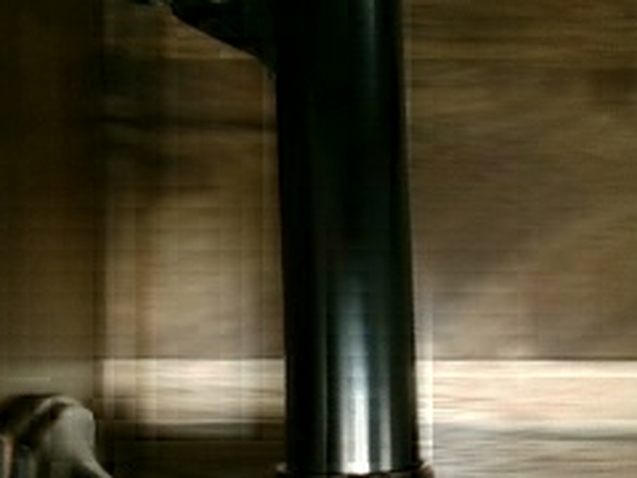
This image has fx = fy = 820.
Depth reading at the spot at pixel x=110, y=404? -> roughly 18.6 cm
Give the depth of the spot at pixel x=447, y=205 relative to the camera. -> roughly 19.8 cm
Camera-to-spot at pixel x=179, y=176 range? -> roughly 19.3 cm
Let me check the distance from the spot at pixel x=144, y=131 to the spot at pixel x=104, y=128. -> roughly 0.9 cm
